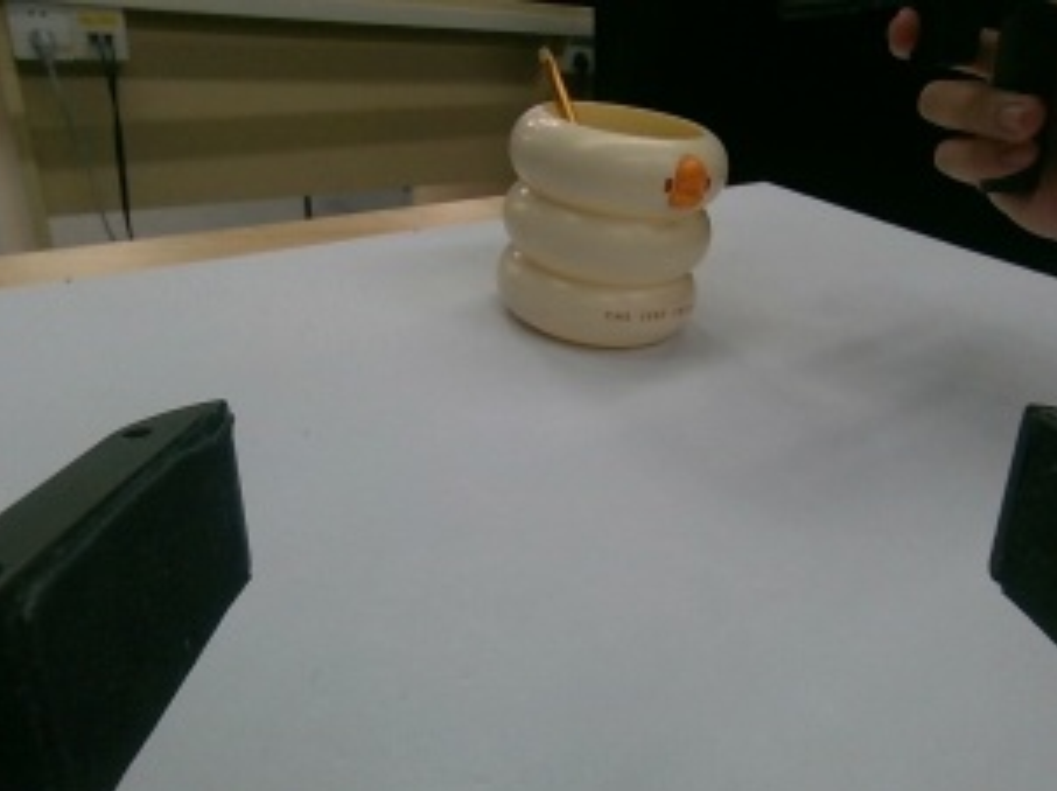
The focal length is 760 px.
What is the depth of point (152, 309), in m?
0.351
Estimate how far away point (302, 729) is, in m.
0.180
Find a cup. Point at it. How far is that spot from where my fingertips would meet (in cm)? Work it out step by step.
Where the fingertips would meet: at (606, 434), depth ≈ 11.2 cm
Cup: at (603, 229), depth ≈ 33.9 cm
Ahead = object depth - fingertip depth = 33.9 - 11.2 = 22.7 cm
Right of the fingertips ≈ 1.9 cm
Down from the fingertips ≈ -8.7 cm
Straight-line distance = √(ahead² + right² + down²) = √(22.7² + 1.9² + (-8.7)²) = 24.4 cm
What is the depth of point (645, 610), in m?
0.227
